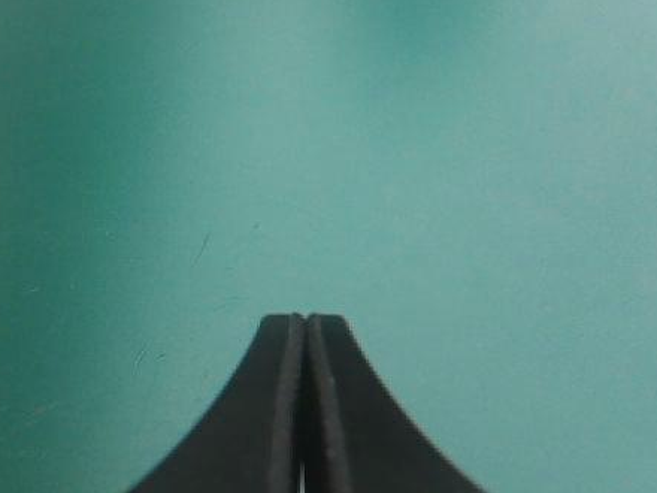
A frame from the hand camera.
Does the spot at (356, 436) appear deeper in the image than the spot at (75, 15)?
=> No.
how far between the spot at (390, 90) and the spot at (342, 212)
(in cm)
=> Roughly 12.1cm.
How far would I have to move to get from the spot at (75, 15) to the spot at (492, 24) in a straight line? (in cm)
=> Roughly 35.1cm.
